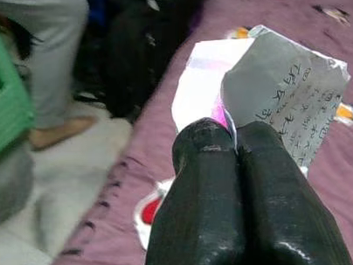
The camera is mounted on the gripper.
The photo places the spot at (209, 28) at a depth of 36 inches.
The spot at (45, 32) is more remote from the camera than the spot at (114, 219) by 18 inches.
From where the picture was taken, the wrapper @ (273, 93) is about 5 inches away.
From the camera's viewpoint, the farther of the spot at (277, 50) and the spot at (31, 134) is the spot at (31, 134).
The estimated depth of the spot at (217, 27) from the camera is 37 inches.
